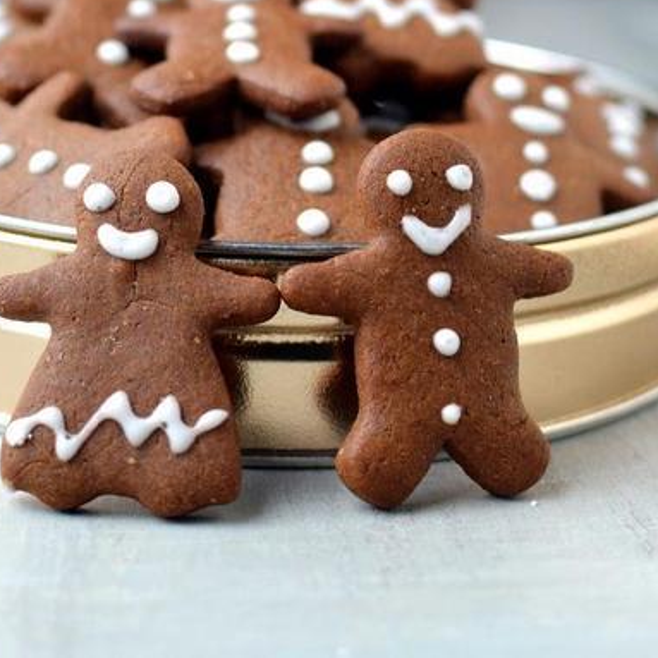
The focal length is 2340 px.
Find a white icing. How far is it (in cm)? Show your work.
Position in the image: (122, 420)
Endpoints: (6, 432), (227, 418)
Apparent size = sqrt((227 - 6)**2 + (432 - 418)**2) = 221 px
Actual size ~ 4.1 cm
Distance = focal length * actual size / apparent size = 2340 * 4.1 / 221 = 43.4 cm
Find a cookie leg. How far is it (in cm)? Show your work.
Position in the image: (385, 461)
Endpoints: (339, 473), (438, 445)
Apparent size = sqrt((438 - 339)**2 + (473 - 445)**2) = 103 px
Actual size ~ 2.0 cm
Distance = focal length * actual size / apparent size = 2340 * 2.0 / 103 = 45.4 cm
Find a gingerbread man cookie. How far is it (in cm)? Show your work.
Position in the image: (432, 325)
Endpoints: (414, 129), (418, 483)
Apparent size = sqrt((418 - 414)**2 + (483 - 129)**2) = 354 px
Actual size ~ 6.7 cm
Distance = focal length * actual size / apparent size = 2340 * 6.7 / 354 = 44.3 cm
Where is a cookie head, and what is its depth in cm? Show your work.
Position in the image: (140, 208)
Endpoints: (78, 210), (201, 207)
Apparent size = sqrt((201 - 78)**2 + (210 - 207)**2) = 123 px
Actual size ~ 2.4 cm
Distance = focal length * actual size / apparent size = 2340 * 2.4 / 123 = 45.7 cm
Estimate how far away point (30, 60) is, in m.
0.515
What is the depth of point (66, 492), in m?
0.439
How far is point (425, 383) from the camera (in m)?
0.445
